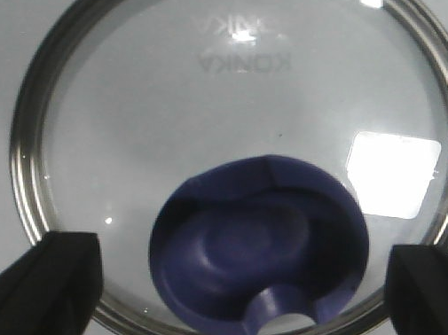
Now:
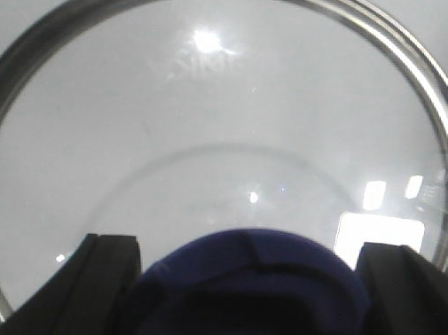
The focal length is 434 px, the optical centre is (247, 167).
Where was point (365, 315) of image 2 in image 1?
on the gripper
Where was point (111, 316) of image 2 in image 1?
on the gripper
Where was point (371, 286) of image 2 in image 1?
on the gripper
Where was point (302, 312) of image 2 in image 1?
moved
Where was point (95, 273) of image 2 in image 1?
on the gripper
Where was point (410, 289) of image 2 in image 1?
on the gripper
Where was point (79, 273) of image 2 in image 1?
on the gripper
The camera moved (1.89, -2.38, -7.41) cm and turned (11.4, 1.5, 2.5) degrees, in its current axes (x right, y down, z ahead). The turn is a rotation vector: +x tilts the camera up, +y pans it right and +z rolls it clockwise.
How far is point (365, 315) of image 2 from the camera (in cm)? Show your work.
In image 1: it moves with the camera, so can't triangulate
Estimated depth: about 9.2 cm
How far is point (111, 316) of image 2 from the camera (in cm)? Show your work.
In image 1: it moves with the camera, so can't triangulate
Estimated depth: about 8.4 cm
